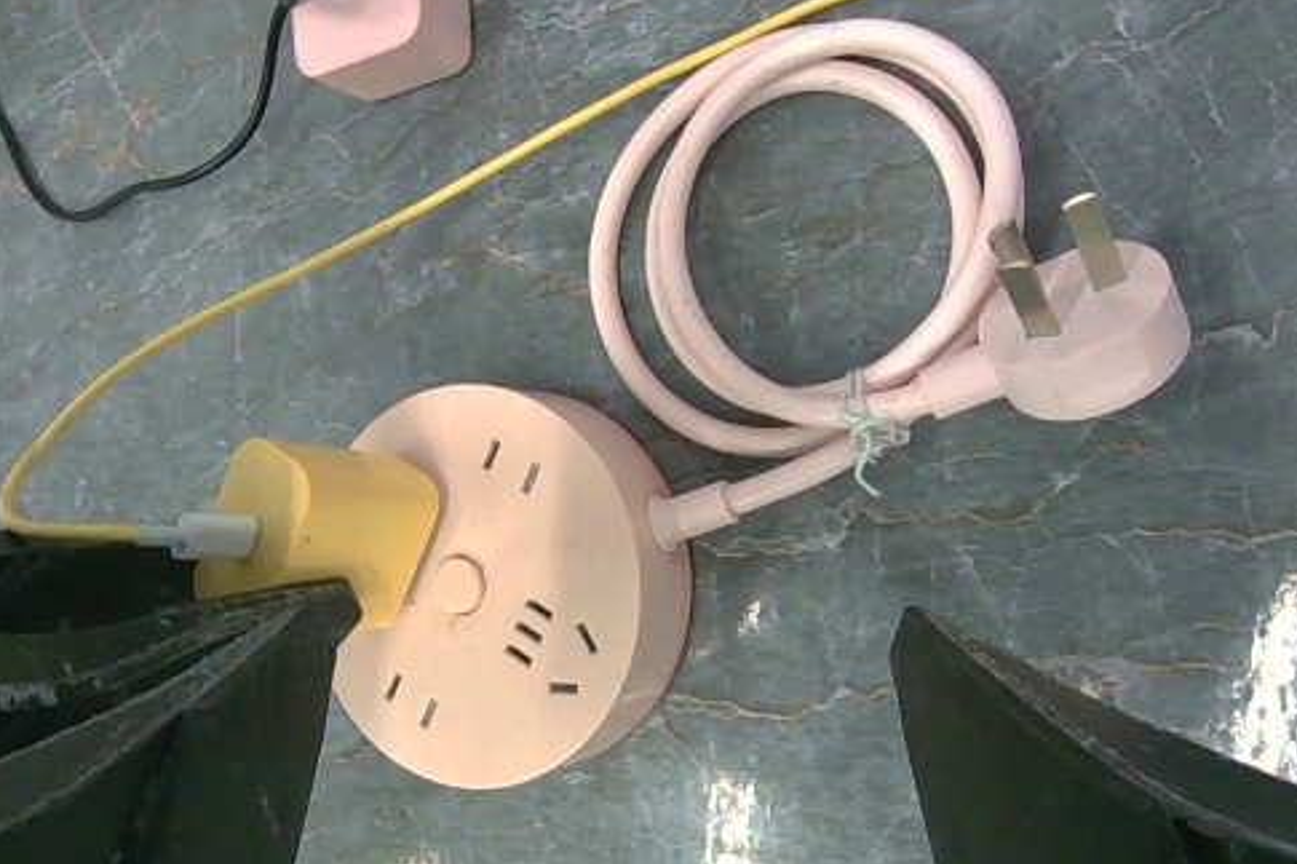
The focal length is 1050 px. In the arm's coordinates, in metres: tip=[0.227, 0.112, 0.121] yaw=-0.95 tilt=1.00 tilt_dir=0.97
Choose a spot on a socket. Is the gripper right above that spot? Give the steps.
Socket: pixel (533, 645)
Where the gripper would land: (835, 594)
Offset right in the picture: about -0.065 m
Offset up in the picture: about -0.013 m
Picture right, in the arm's axes = (cos(yaw), sin(yaw)) = (cos(-0.95), sin(-0.95)) = (0.582, -0.813)
Picture up, in the arm's axes = (-sin(yaw), cos(yaw)) = (0.813, 0.582)
Move = offset right * picture right + offset up * picture up = -0.065 * (0.582, -0.813) + (-0.013) * (0.813, 0.582) = (-0.048, 0.045) m
Target = tip + move = (0.227, 0.112) + (-0.048, 0.045) = (0.179, 0.157) m
Length of the move = sqrt((-0.048)^2 + 0.045^2) = 0.066 m
Lined up (within 0.02 m)? 0.066 >= 0.02, so no
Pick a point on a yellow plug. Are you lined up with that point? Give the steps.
Yellow plug: pixel (343, 512)
Where the gripper would land: (835, 594)
Offset right in the picture: about -0.092 m
Offset up in the picture: about 0.019 m
Picture right, in the arm's axes = (cos(yaw), sin(yaw)) = (cos(-0.95), sin(-0.95)) = (0.582, -0.813)
Picture up, in the arm's axes = (-sin(yaw), cos(yaw)) = (0.813, 0.582)
Move = offset right * picture right + offset up * picture up = -0.092 * (0.582, -0.813) + 0.019 * (0.813, 0.582) = (-0.038, 0.086) m
Target = tip + move = (0.227, 0.112) + (-0.038, 0.086) = (0.189, 0.198) m
Length of the move = sqrt((-0.038)^2 + 0.086^2) = 0.094 m
Lined up (within 0.02 m)? 0.094 >= 0.02, so no
